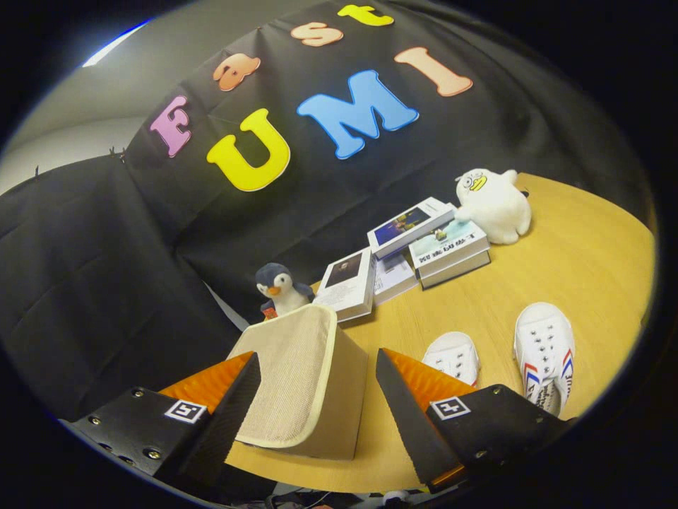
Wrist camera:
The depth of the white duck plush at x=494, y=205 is 40 cm.
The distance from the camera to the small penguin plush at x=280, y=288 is 60 cm.
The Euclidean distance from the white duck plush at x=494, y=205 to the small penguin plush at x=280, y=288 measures 57 cm.
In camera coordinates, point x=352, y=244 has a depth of 93 cm.
